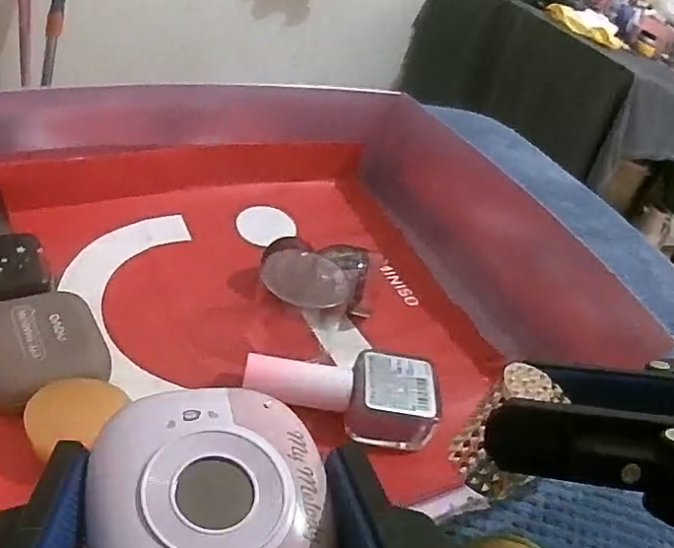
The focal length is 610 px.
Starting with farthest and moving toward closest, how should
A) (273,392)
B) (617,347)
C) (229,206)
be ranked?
(229,206), (617,347), (273,392)

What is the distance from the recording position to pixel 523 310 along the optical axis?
0.31 meters

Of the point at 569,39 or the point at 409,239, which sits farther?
the point at 569,39

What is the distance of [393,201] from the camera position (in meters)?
0.38

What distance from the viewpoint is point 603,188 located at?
1254 mm

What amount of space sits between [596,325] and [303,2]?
1.35 metres

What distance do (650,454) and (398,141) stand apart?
0.906ft

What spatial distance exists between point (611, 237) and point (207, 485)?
46.2 centimetres

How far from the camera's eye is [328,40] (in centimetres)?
151.8

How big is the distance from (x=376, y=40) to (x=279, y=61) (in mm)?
292

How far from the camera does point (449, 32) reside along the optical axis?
5.023 feet

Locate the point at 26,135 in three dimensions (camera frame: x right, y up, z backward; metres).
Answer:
(-0.144, 0.068, -0.257)

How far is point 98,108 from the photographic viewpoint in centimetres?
27.0

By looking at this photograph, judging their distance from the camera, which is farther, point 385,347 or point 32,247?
point 385,347

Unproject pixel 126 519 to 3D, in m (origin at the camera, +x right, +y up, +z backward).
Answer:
(-0.033, -0.040, -0.090)

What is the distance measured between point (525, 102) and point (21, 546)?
1450 millimetres

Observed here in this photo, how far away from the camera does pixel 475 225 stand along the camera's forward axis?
0.33 metres

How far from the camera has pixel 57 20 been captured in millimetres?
990

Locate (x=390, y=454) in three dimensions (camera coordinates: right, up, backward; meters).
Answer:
(0.023, -0.069, -0.231)

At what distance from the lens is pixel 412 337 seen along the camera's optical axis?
0.29 m

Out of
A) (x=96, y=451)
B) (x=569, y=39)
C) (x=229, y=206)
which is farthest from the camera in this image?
(x=569, y=39)

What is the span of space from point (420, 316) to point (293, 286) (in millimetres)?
83

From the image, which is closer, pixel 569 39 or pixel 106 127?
pixel 106 127
